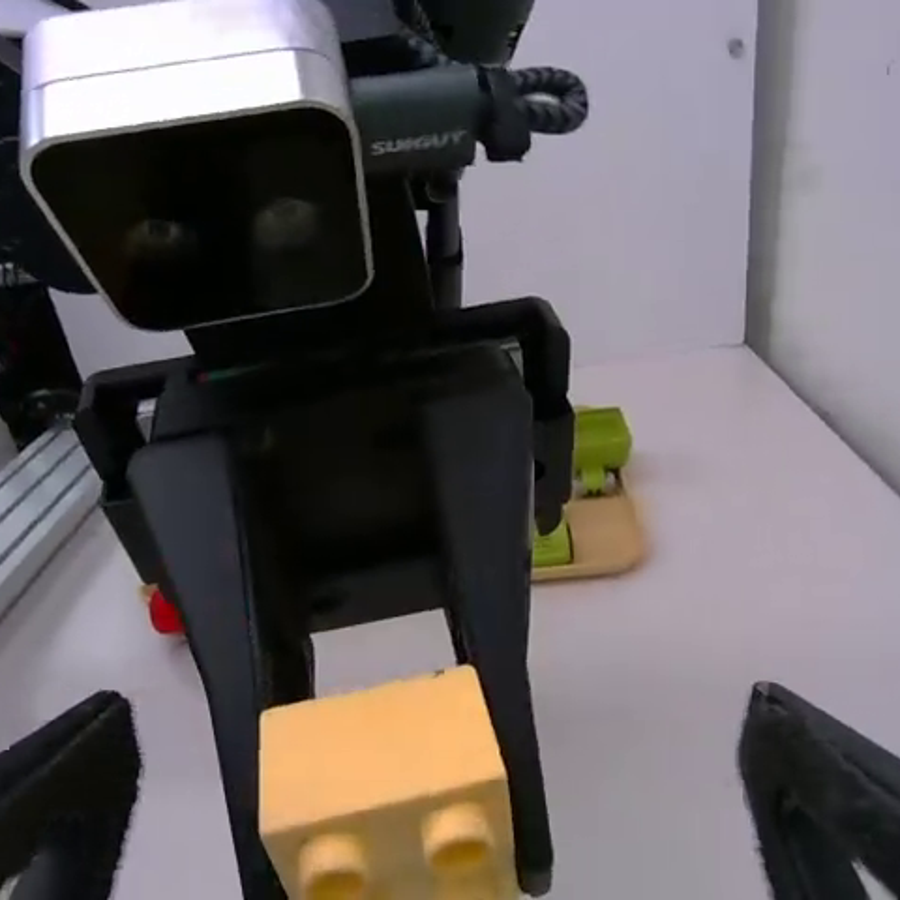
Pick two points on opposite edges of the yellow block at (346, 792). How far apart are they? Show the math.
Real size ≈ 3.2 cm
Edge pixels: (259, 799), (506, 781)
Size in pixels = √((506 - 259)² + (799 - 781)²) = 248 px
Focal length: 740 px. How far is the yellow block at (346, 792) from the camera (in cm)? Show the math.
Depth = focal length · real size / size in pixels = 740 · 3.2 / 248 = 9.5 cm
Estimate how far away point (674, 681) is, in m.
0.418
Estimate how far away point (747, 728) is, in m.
0.093
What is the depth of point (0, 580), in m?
0.559
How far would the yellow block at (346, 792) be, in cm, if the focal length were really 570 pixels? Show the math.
Depth = focal length · real size / size in pixels = 570 · 3.2 / 248 = 7.4 cm
